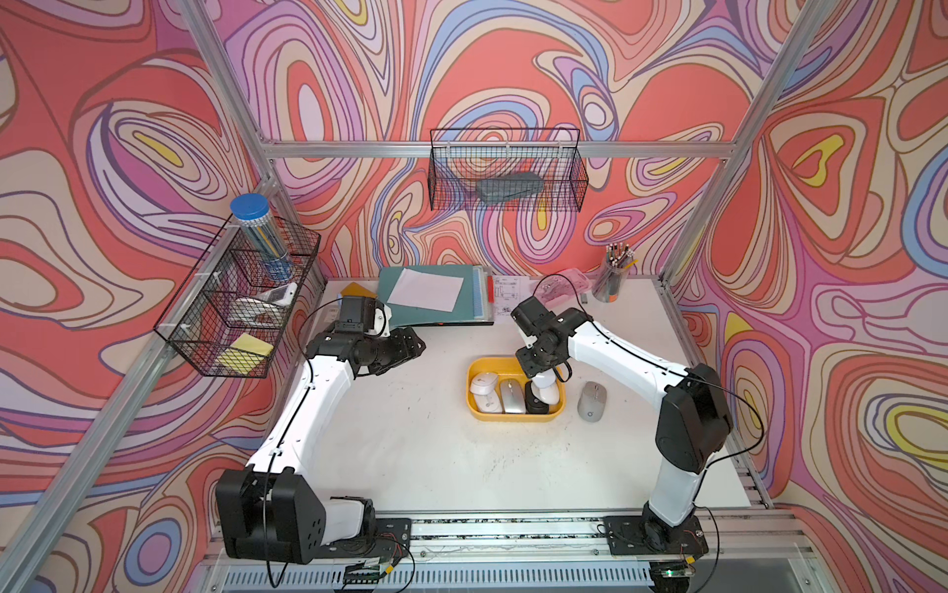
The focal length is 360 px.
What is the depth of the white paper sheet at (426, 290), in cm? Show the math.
Opposite edges: (394, 285), (459, 295)
Real size ~ 21.0 cm
Size in pixels = sqrt((459 - 394)**2 + (295 - 285)**2) = 66 px
Distance = focal length * real size / size in pixels = 360 * 21.0 / 66 = 114.5 cm
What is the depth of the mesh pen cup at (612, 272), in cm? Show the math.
Opposite edges: (603, 301), (622, 242)
Real size ~ 19.3 cm
Size in pixels = sqrt((622 - 603)**2 + (301 - 242)**2) = 62 px
Distance = focal length * real size / size in pixels = 360 * 19.3 / 62 = 112.1 cm
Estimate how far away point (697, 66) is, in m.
0.79
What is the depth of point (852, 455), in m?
0.65
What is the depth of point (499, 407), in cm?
91.2
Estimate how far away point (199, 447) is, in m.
0.73
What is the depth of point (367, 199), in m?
1.04
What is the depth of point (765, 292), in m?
0.84
